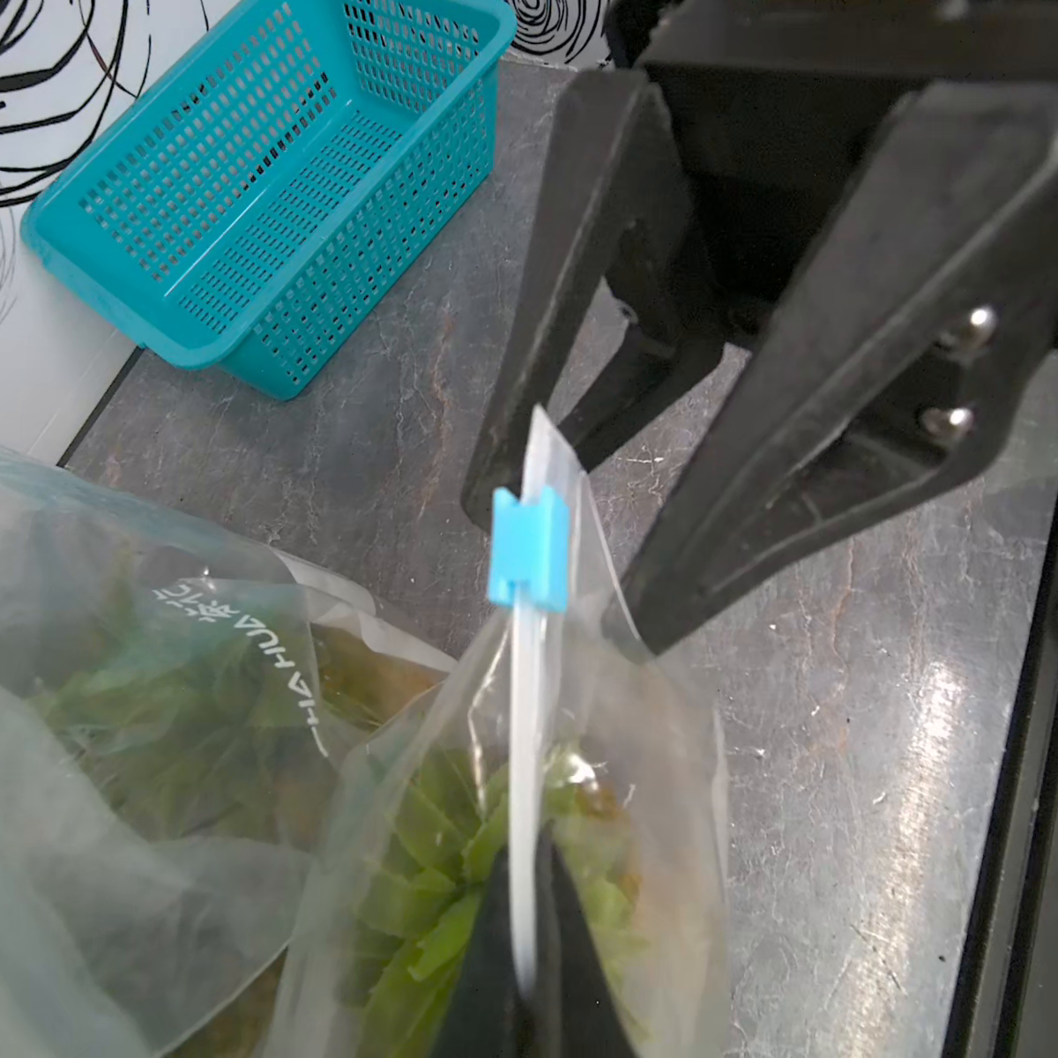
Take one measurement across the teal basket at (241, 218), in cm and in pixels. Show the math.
Physical size ~ 25.1 cm
Opposite edges: (185, 56), (416, 256)
Size in pixels = sqrt((416 - 185)**2 + (256 - 56)**2) = 306 px
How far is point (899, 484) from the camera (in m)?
0.104
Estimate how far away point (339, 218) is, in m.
0.394
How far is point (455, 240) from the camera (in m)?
0.519
